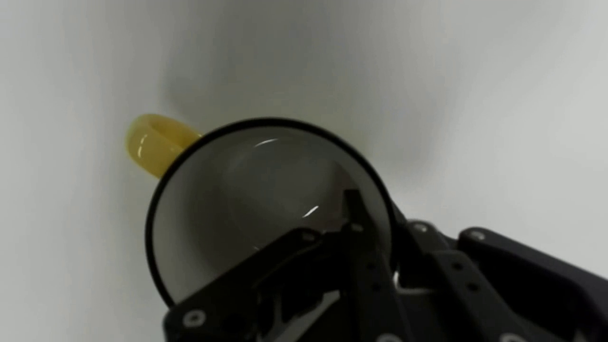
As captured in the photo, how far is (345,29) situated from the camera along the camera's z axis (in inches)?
7.58

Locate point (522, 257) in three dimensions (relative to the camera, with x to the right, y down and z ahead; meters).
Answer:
(0.067, 0.026, 0.108)

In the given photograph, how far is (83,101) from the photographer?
201 mm

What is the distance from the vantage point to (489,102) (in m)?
0.20

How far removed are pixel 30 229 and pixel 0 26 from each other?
118 millimetres

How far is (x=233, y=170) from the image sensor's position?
0.19m

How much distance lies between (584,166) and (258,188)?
193mm

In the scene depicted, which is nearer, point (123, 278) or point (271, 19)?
point (271, 19)

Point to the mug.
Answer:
[266,190]

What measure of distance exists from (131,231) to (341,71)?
16.0cm

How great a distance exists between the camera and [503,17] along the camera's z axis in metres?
0.19

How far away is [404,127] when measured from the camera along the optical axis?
203 millimetres

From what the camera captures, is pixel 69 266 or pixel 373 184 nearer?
pixel 373 184

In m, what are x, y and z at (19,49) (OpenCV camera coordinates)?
(-0.161, -0.069, 0.196)

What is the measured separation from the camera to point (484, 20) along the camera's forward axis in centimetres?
19.1

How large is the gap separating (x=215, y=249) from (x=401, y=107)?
130 millimetres

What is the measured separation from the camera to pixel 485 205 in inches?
8.34

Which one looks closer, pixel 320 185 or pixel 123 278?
pixel 320 185
